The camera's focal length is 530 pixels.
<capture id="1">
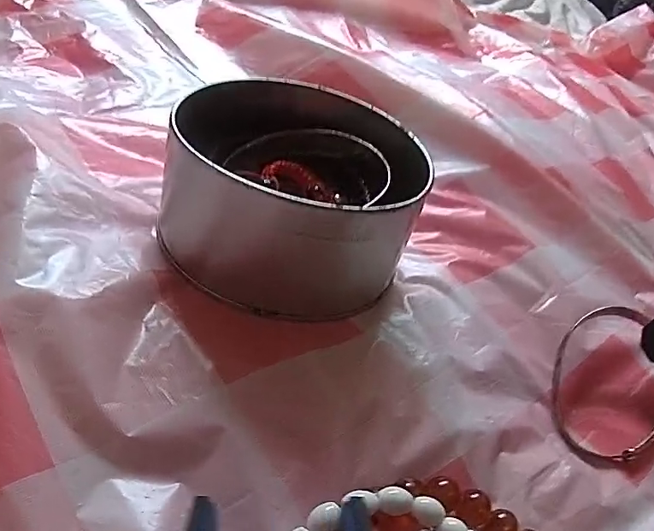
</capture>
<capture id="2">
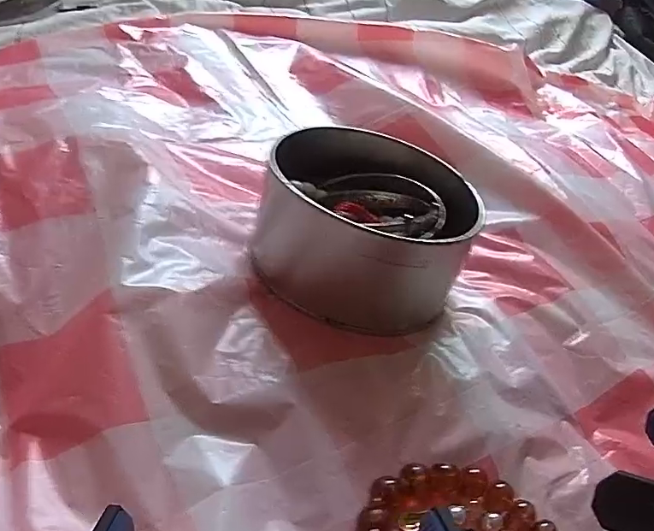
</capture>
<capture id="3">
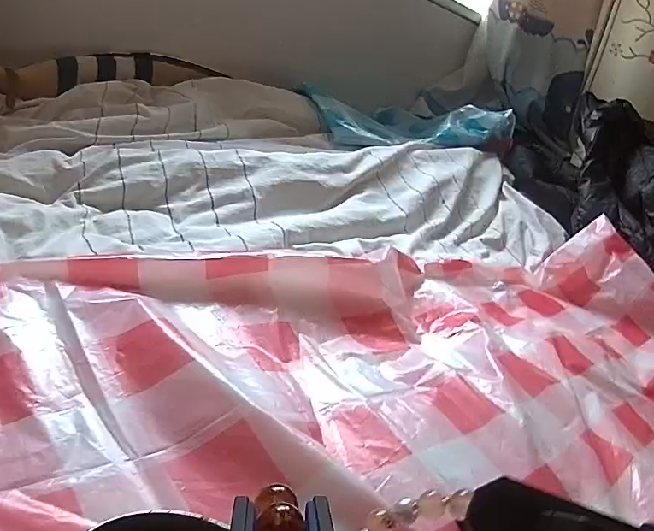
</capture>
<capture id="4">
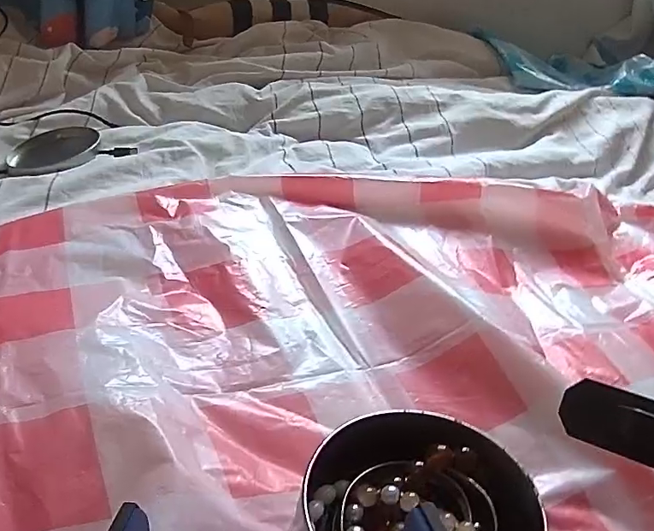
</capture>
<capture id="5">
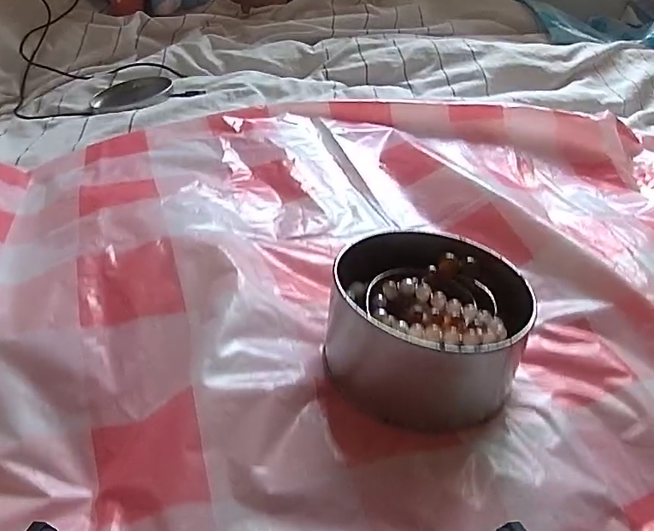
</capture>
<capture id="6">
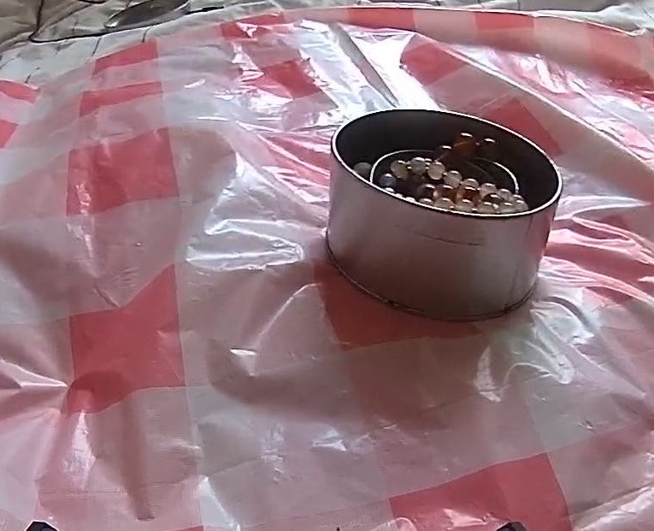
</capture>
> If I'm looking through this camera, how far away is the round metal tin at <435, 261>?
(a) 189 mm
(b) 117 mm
a
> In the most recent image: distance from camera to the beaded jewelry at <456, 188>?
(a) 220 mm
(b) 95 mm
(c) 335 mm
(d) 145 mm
a
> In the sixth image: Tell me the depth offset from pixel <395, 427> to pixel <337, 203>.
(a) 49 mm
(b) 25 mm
a
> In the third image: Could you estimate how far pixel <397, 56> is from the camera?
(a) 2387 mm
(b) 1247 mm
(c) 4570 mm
b
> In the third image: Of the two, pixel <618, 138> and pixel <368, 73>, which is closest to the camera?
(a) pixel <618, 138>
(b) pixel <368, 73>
a
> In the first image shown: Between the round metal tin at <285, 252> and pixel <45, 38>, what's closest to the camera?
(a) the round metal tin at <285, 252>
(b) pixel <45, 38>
a
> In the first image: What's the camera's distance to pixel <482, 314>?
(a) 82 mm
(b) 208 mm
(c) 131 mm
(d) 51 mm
b
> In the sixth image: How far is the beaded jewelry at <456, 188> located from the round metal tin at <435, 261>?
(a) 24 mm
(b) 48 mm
b
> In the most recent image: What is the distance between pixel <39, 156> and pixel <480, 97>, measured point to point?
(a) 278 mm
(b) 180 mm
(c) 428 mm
a
